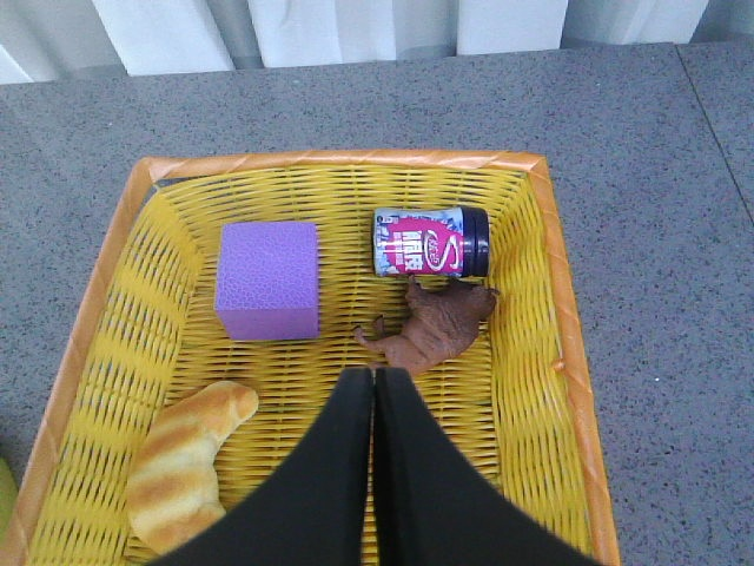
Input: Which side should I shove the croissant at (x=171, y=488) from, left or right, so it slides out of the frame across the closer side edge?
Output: Right.
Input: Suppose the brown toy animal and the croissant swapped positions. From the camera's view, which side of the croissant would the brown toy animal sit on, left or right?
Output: Left.
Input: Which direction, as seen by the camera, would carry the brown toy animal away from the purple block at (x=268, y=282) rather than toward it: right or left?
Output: Right.
